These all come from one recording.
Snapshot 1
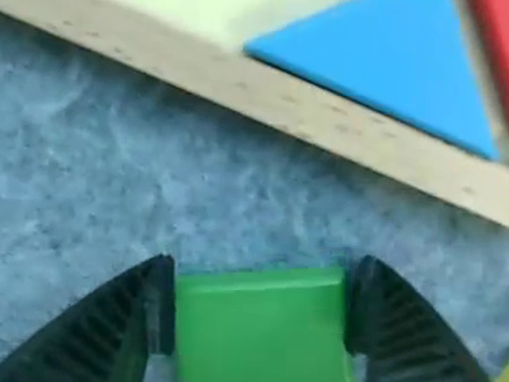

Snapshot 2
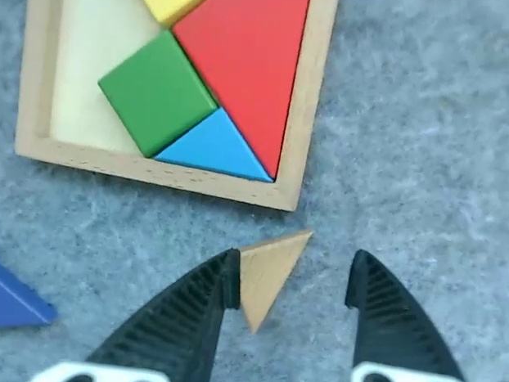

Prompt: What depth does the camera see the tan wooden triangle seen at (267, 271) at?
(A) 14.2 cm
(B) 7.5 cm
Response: (A) 14.2 cm

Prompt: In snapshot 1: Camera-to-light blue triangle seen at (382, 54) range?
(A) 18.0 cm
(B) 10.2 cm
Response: (B) 10.2 cm

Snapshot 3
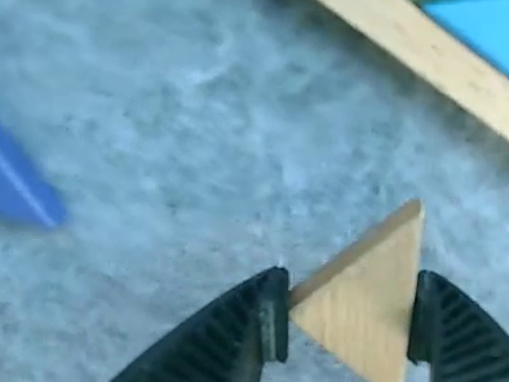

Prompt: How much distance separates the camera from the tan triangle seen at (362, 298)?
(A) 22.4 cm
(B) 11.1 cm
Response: (B) 11.1 cm

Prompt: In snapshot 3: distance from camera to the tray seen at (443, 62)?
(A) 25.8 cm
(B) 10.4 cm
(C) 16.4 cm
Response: (B) 10.4 cm

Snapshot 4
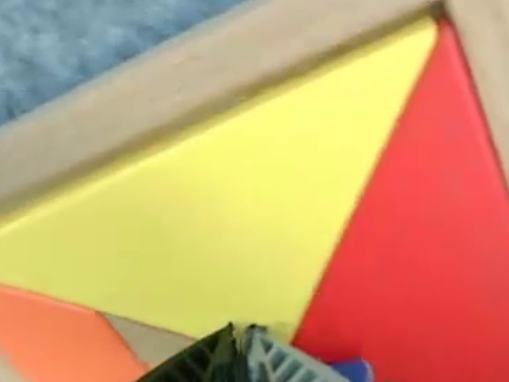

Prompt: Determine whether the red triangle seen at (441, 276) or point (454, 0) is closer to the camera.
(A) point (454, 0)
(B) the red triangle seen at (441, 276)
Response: (A) point (454, 0)

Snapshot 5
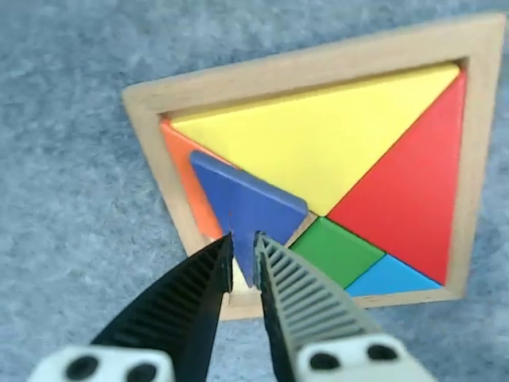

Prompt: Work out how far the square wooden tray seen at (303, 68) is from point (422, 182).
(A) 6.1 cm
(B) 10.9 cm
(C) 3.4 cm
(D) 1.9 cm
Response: (A) 6.1 cm

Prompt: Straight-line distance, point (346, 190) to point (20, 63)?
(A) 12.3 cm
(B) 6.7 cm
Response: (A) 12.3 cm

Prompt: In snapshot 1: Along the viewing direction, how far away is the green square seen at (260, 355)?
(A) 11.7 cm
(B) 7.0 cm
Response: (A) 11.7 cm

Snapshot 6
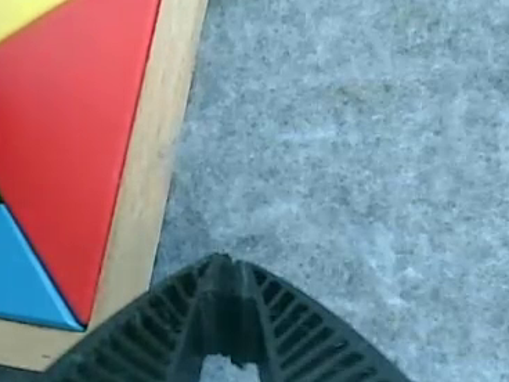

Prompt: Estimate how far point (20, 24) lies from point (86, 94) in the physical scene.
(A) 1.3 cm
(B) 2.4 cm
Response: (B) 2.4 cm

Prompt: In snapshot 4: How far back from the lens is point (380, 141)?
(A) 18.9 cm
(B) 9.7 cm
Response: (B) 9.7 cm

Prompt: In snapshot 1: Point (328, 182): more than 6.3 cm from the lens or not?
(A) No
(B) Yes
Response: (B) Yes

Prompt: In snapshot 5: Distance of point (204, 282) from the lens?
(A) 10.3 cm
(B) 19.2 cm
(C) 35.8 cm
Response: (A) 10.3 cm

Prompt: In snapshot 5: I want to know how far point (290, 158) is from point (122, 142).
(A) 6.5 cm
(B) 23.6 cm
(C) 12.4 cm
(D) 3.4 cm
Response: (A) 6.5 cm

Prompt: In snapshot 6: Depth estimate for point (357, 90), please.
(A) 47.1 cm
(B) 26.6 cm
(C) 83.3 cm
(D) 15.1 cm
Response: (D) 15.1 cm

